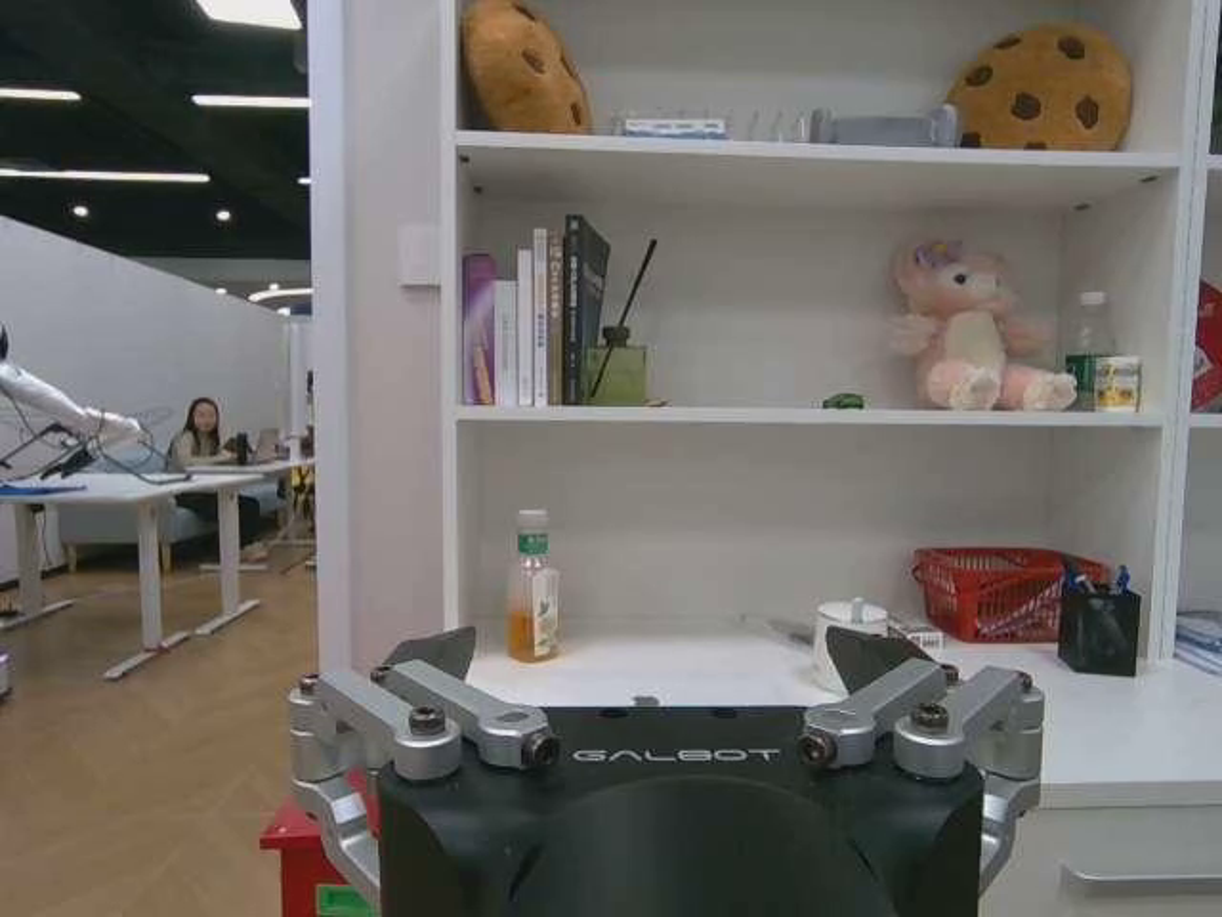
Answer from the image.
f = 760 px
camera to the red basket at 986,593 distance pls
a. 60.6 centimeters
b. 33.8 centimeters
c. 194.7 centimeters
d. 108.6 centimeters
d
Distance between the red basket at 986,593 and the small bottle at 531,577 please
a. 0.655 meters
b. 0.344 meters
a
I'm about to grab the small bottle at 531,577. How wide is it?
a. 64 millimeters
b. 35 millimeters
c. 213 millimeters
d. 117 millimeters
a
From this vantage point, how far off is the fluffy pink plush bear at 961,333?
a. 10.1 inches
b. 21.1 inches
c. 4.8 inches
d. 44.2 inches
d
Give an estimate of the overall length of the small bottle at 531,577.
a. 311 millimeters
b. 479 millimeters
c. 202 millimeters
c
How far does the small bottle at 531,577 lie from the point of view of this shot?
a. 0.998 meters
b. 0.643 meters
a
